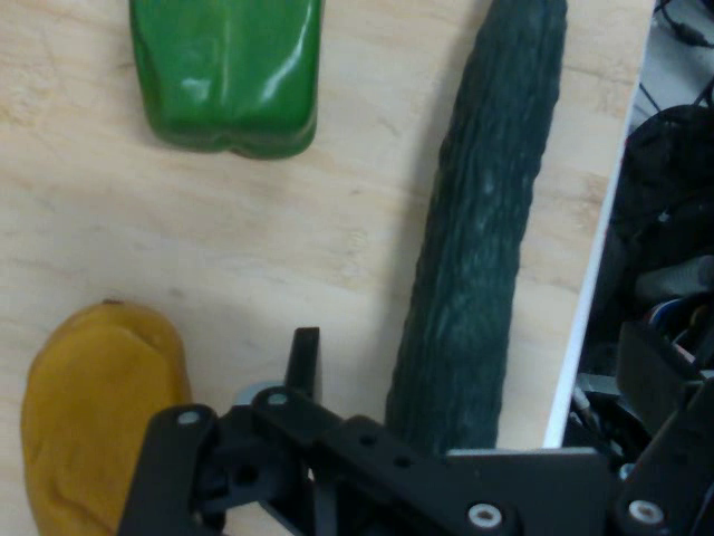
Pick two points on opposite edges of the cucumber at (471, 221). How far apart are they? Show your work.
Real span ≈ 3.4 cm
Edge pixels: (427, 213), (524, 231)
Apparent span = sqrt((524 - 427)^2 + (231 - 213)^2) = 99 px
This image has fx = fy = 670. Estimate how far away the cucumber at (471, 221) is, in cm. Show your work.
Distance from the camera = focal length * real span / apparent span = 670 * 3.4 / 99 = 23.0 cm
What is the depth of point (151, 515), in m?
0.101
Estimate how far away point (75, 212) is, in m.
0.249
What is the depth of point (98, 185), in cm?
25.0
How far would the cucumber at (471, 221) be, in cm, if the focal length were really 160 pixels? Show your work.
Distance from the camera = focal length * real span / apparent span = 160 * 3.4 / 99 = 5.5 cm
